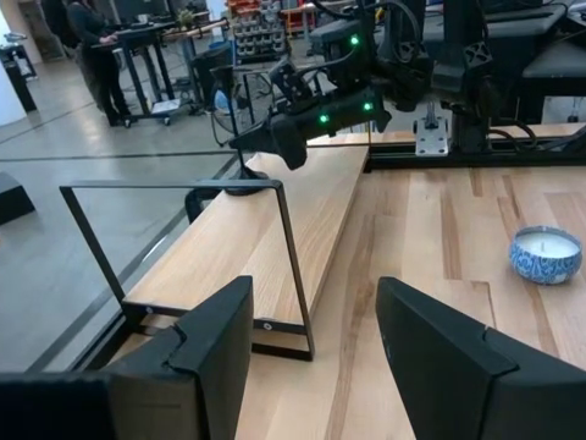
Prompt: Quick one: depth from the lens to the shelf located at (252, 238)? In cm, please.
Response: 47 cm.

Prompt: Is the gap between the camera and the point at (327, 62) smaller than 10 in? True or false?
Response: False.

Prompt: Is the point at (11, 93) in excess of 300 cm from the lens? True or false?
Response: True.

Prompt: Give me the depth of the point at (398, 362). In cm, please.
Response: 9 cm.

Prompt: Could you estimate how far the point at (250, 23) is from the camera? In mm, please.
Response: 4764 mm.

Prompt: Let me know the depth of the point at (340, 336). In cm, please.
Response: 38 cm.

